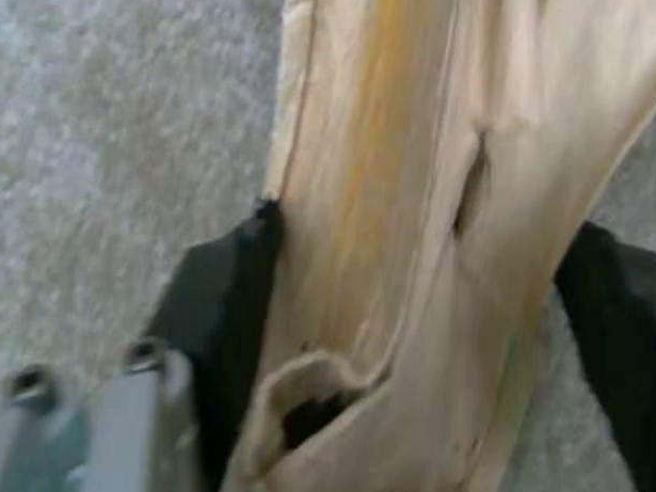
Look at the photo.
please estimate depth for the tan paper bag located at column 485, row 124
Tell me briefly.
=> Roughly 108 millimetres from the viewpoint.
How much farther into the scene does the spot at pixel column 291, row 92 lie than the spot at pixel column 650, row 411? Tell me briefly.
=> 43 millimetres, approximately.
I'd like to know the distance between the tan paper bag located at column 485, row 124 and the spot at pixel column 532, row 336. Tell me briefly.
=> Around 39 millimetres, point to point.
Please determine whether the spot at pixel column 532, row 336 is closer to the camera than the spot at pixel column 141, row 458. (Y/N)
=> N
